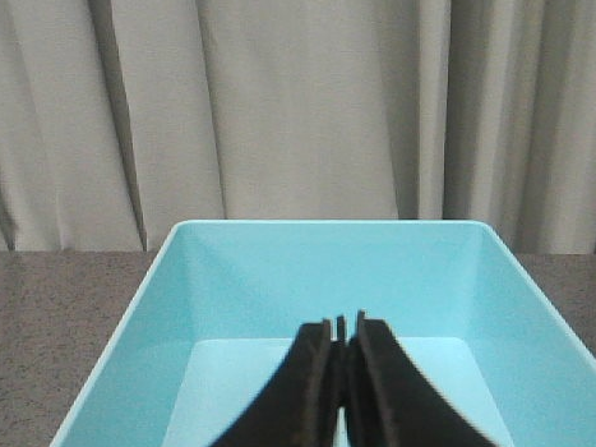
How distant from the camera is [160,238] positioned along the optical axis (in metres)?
0.683

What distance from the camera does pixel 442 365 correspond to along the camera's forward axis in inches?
18.53

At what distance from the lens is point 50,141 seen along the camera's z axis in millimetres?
641

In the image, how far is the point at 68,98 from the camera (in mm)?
625

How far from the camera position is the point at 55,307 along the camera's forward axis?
1.888 feet

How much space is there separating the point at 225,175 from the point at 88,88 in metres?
0.156

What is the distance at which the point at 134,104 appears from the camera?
0.621 meters

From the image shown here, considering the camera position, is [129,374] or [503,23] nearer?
[129,374]

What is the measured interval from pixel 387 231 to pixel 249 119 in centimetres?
23.9

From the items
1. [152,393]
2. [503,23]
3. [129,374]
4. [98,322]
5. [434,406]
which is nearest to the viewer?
[434,406]

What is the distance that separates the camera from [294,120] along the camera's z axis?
0.647 m

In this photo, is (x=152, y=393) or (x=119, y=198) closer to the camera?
(x=152, y=393)

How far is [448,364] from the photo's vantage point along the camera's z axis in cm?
47.2

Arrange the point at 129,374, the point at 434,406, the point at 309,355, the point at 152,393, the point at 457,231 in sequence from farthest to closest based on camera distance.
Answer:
the point at 457,231 > the point at 152,393 > the point at 129,374 > the point at 309,355 > the point at 434,406

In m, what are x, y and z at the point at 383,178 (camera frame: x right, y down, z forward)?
(0.091, -0.048, 0.659)

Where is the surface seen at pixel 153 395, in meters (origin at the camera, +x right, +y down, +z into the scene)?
(-0.085, 0.102, 0.382)

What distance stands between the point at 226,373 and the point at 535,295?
229mm

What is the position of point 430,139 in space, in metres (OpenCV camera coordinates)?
(0.138, -0.087, 0.642)

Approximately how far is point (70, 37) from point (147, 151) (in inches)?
4.87

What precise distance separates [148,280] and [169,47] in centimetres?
29.5

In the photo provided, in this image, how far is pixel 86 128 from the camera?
2.088 feet

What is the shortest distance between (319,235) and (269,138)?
0.211m

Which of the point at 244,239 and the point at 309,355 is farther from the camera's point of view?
the point at 244,239
